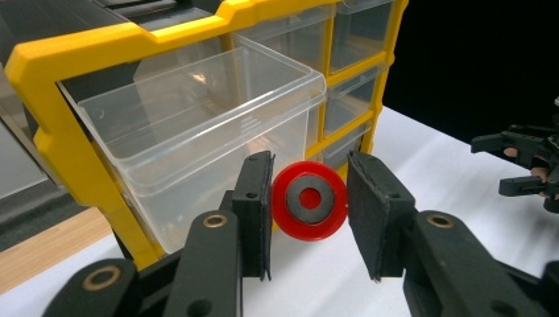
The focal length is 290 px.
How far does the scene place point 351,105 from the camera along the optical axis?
15.93 inches

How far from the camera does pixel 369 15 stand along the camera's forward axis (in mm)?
333

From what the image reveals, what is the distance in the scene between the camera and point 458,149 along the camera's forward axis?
1.832ft

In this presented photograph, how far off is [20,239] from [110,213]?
136.2 centimetres

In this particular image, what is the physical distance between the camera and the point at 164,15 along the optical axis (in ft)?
0.720

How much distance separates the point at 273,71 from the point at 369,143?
339mm

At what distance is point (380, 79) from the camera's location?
41.9 centimetres

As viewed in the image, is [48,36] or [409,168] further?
[409,168]

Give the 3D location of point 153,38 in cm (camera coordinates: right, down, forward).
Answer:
(-7.9, -7.5, 17.7)

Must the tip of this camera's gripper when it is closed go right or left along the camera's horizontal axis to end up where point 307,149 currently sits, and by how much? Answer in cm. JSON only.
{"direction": "right", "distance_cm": 2.8}

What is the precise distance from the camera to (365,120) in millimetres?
453

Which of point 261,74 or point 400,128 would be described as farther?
point 400,128

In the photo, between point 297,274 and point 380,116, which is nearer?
point 297,274

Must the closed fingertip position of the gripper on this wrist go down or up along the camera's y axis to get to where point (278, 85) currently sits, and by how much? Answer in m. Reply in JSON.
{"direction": "up", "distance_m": 0.059}

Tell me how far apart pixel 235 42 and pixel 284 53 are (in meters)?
0.067

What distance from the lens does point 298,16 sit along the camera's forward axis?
0.251m

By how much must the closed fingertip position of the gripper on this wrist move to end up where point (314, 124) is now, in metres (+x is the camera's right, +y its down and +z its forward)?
(0.035, -0.051, 0.256)

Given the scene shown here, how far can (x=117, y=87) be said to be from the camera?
18.5 cm

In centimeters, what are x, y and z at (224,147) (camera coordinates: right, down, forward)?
(-2.7, -0.6, 14.2)

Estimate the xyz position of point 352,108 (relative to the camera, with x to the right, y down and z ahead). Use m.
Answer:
(0.105, -0.072, 0.413)

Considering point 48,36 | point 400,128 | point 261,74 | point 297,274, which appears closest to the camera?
point 48,36

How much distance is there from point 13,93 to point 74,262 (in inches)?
42.73

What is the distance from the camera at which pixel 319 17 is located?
267mm

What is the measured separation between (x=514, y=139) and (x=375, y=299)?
0.299m

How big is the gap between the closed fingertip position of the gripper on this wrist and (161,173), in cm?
6.2

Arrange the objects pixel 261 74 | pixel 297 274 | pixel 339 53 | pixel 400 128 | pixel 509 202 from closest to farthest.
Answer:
1. pixel 261 74
2. pixel 339 53
3. pixel 297 274
4. pixel 509 202
5. pixel 400 128

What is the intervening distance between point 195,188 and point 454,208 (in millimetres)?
442
